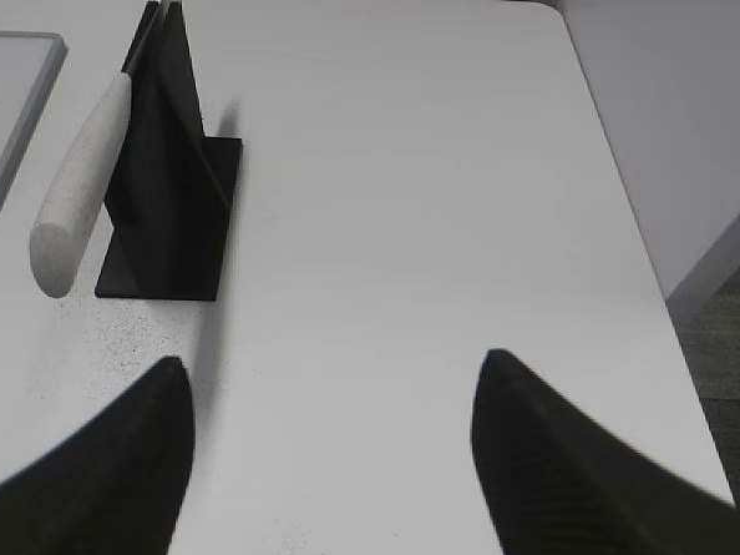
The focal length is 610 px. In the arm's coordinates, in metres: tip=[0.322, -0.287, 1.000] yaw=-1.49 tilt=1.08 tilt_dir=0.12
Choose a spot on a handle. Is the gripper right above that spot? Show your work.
Handle: at (82, 187)
Spot straight below the gripper: below the picture
Error right in the picture ~ -0.108 m
Error up in the picture ~ 0.135 m
Picture right, in the arm's axes = (cos(yaw), sin(yaw)) = (cos(-1.49), sin(-1.49)) = (0.081, -0.997)
Picture up, in the arm's axes = (-sin(yaw), cos(yaw)) = (0.997, 0.081)
Move = error right * picture right + error up * picture up = -0.108 * (0.081, -0.997) + 0.135 * (0.997, 0.081) = (0.126, 0.119) m
Target = tip + move = (0.322, -0.287) + (0.126, 0.119) = (0.448, -0.168) m
Distance to move = sqrt(0.126**2 + 0.119**2) = 0.173 m
Lined up (within 0.02 m)? 0.173 >= 0.02, so no
